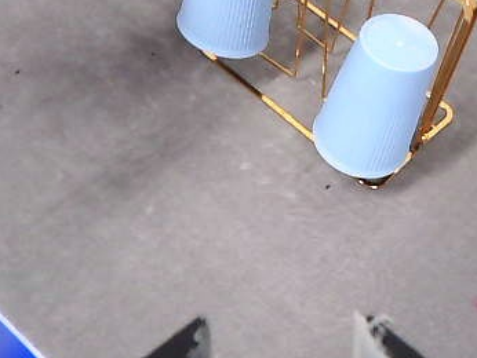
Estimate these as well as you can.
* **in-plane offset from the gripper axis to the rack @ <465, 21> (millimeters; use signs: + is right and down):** +118, -40
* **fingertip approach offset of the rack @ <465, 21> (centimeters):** 33.0
